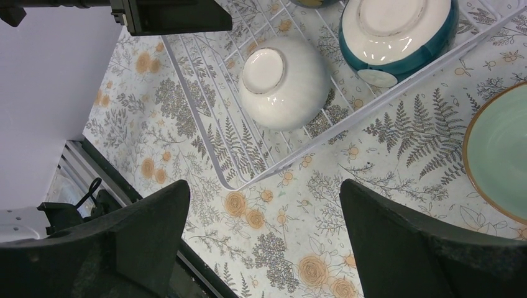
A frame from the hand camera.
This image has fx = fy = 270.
Q1. Let me know the depth of the white bowl at x=286, y=79. Measure in meters. Return JSON.
A1. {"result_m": 0.293}

Q2. Before I do anything, I need to know how wide the white bowl at x=286, y=79 is. Measure in meters. Return JSON.
A2. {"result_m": 0.104}

Q3. From the camera, how far is the pale green bowl at x=494, y=144 in meters? Return JSON.
A3. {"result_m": 0.267}

